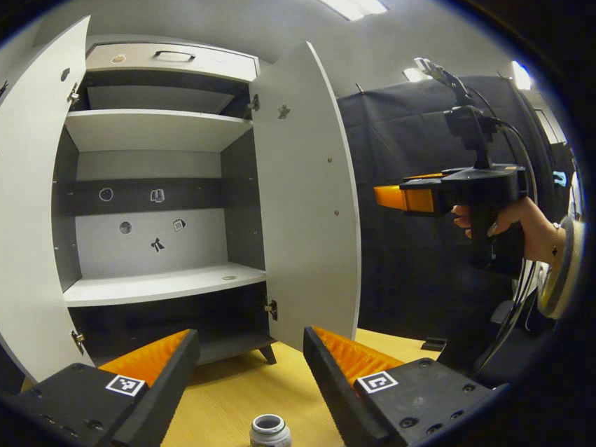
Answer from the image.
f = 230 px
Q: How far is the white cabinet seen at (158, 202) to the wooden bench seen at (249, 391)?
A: roughly 26.2 inches
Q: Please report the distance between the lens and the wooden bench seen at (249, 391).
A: roughly 16.0 inches
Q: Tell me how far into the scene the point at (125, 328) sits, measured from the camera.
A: roughly 17.8 inches
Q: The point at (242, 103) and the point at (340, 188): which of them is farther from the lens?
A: the point at (242, 103)
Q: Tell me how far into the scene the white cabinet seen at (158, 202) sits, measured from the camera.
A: roughly 22.6 inches
